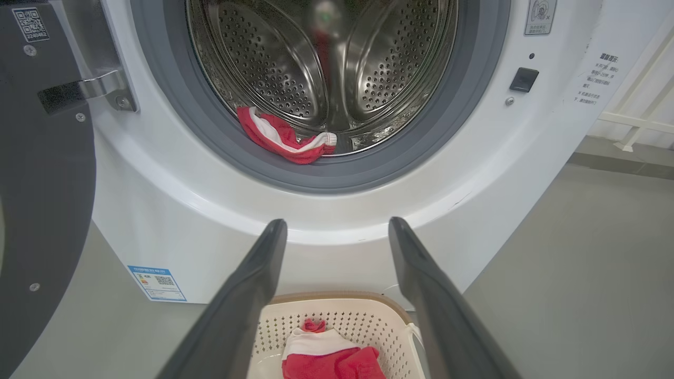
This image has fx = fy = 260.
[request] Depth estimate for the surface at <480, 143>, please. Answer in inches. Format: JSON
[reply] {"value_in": 11.7}
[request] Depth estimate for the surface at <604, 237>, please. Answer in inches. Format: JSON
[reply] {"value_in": 30.0}
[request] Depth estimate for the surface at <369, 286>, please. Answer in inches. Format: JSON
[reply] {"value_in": 18.1}
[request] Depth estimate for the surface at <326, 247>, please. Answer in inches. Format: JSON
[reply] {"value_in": 15.2}
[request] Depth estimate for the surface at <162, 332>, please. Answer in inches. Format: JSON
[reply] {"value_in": 18.2}
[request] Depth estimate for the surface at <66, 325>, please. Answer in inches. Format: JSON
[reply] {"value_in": 17.5}
